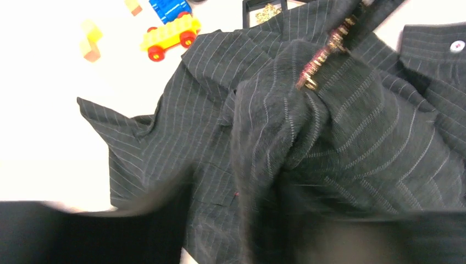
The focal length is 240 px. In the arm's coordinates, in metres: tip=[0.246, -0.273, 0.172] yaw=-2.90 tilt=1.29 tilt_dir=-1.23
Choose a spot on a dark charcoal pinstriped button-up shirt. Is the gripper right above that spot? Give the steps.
Dark charcoal pinstriped button-up shirt: at (363, 138)
Going straight down, the gripper lands at: (280, 197)
Error right in the picture ≈ 0.068 m
Error up in the picture ≈ -0.005 m, ignoring height (the point only appears above the landing spot because of the viewpoint)
Picture right, in the arm's axes = (cos(yaw), sin(yaw)) = (cos(-2.90), sin(-2.90)) = (-0.971, -0.239)
Picture up, in the arm's axes = (-sin(yaw), cos(yaw)) = (0.239, -0.971)
Move = error right × picture right + error up × picture up = 0.068 × (-0.971, -0.239) + (-0.005) × (0.239, -0.971) = (-0.067, -0.011) m
Target = tip + move = (0.246, -0.273) + (-0.067, -0.011) = (0.179, -0.284) m
Distance to move = √((-0.067)² + (-0.011)²) = 0.068 m
Lined up (within 0.02 m)? 0.068 ≥ 0.02, so no
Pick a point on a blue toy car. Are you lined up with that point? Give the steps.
Blue toy car: at (164, 11)
Going straight down, the gripper lands at: (280, 197)
Error right in the picture ≈ -0.176 m
Error up in the picture ≈ 0.325 m
Picture right, in the arm's axes = (cos(yaw), sin(yaw)) = (cos(-2.90), sin(-2.90)) = (-0.971, -0.239)
Picture up, in the arm's axes = (-sin(yaw), cos(yaw)) = (0.239, -0.971)
Move = error right × picture right + error up × picture up = -0.176 × (-0.971, -0.239) + 0.325 × (0.239, -0.971) = (0.249, -0.274) m
Target = tip + move = (0.246, -0.273) + (0.249, -0.274) = (0.495, -0.547) m
Distance to move = √(0.249² + (-0.274)²) = 0.370 m
Lined up (within 0.02 m)? 0.370 ≥ 0.02, so no
